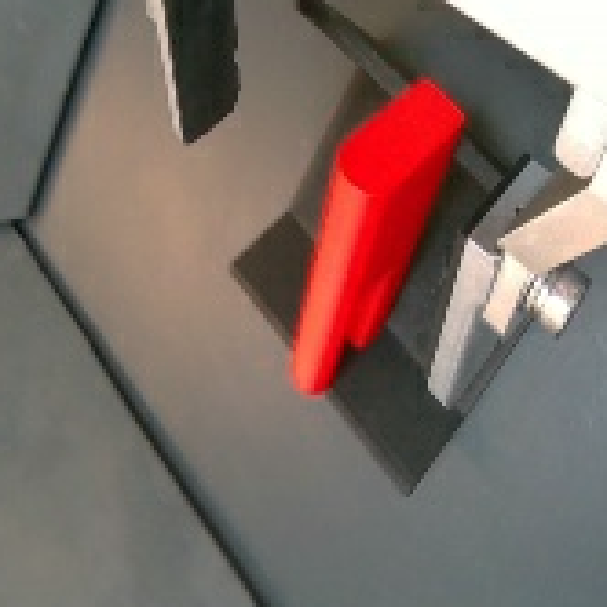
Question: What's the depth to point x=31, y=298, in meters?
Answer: 0.396 m

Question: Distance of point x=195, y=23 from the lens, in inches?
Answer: 5.8 in

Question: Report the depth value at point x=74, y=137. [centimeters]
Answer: 38.5 cm

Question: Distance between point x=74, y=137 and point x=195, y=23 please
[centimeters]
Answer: 27.2 cm

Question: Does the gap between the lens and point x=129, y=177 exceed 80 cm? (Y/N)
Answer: N

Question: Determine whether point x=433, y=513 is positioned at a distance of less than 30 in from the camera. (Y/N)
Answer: Y

